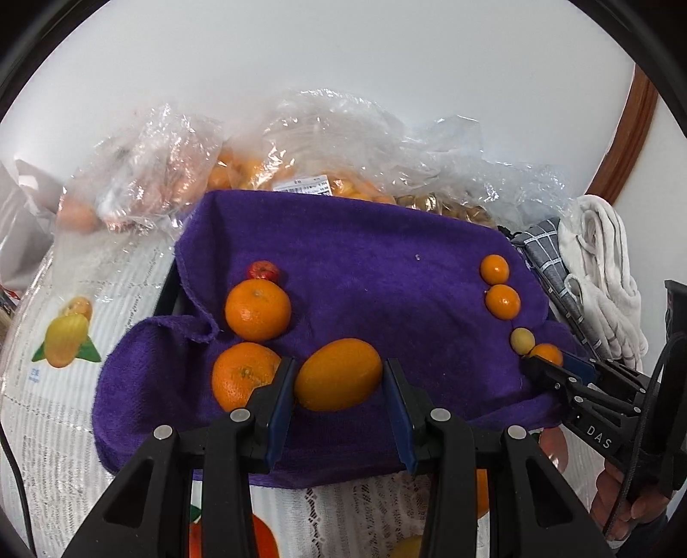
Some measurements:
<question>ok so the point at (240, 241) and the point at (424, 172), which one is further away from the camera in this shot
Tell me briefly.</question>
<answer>The point at (424, 172) sits farther back.</answer>
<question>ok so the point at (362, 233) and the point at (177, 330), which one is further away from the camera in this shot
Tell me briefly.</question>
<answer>The point at (362, 233) sits farther back.</answer>
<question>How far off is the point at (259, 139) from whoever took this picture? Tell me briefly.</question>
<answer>The point at (259, 139) sits about 22.6 cm away.</answer>
